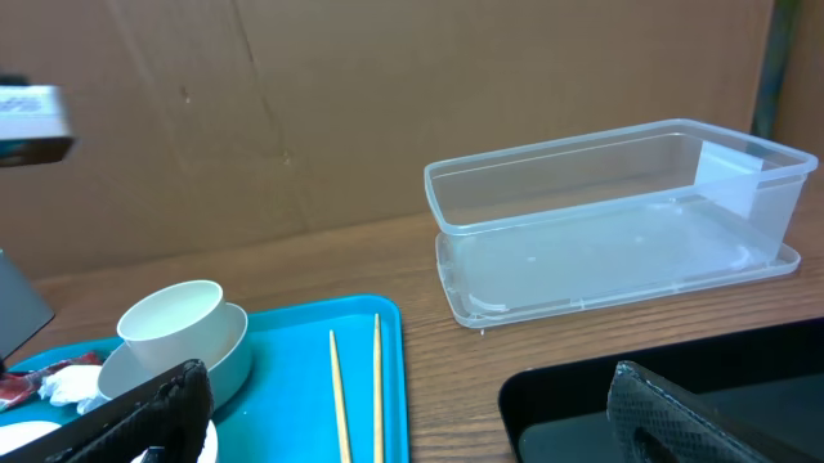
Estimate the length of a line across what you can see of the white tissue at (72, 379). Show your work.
Real size ~ 3.2 cm
Edges: (72, 365), (72, 403)
Apparent size = 403 - 365 = 38 px
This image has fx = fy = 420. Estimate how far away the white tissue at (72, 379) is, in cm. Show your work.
Depth = focal length * real size / apparent size = 420 * 3.2 / 38 = 35.4 cm
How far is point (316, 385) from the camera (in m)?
0.348
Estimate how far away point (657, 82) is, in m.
0.567
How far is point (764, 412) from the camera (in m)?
0.259
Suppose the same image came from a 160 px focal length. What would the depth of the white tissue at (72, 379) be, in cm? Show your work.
Depth = focal length * real size / apparent size = 160 * 3.2 / 38 = 13.5 cm
